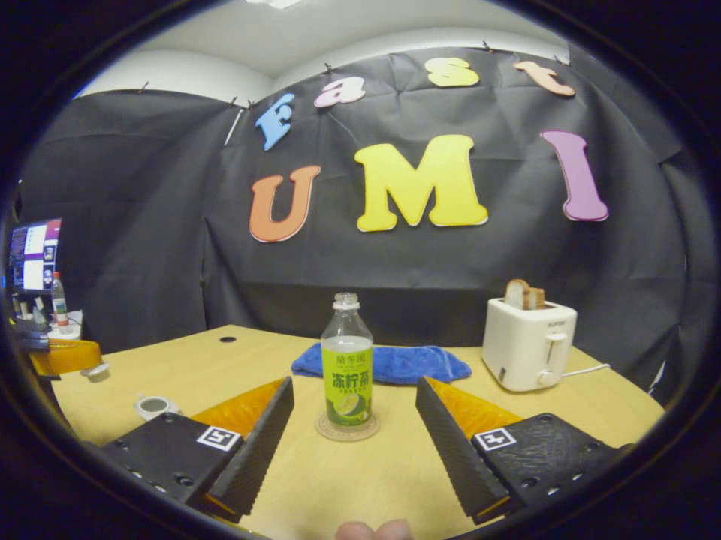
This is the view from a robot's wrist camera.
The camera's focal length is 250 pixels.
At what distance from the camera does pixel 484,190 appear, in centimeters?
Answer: 53.3 cm
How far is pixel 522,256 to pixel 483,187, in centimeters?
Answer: 22.6 cm
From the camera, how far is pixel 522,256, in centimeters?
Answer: 48.5 cm
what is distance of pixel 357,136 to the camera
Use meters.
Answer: 0.735 m
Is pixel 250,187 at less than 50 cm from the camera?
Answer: No
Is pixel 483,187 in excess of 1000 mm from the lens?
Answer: No
